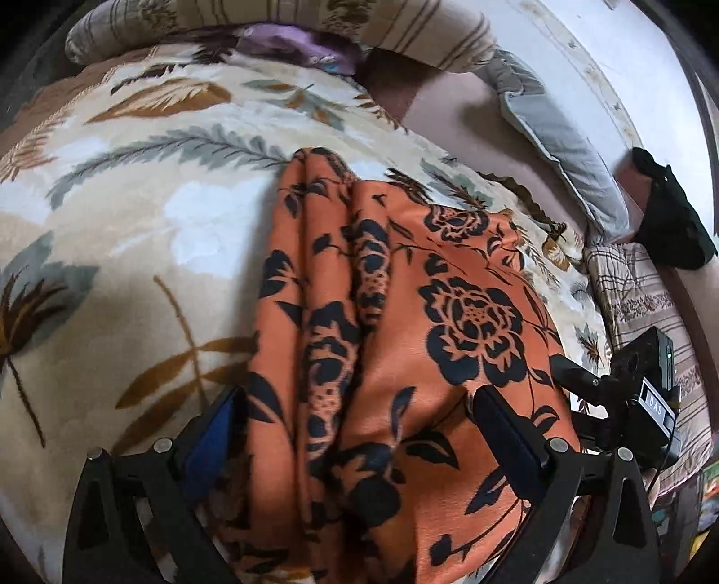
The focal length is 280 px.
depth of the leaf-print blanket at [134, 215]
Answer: approximately 11.9 cm
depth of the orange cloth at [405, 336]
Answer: approximately 11.0 cm
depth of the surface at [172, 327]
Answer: approximately 10.8 cm
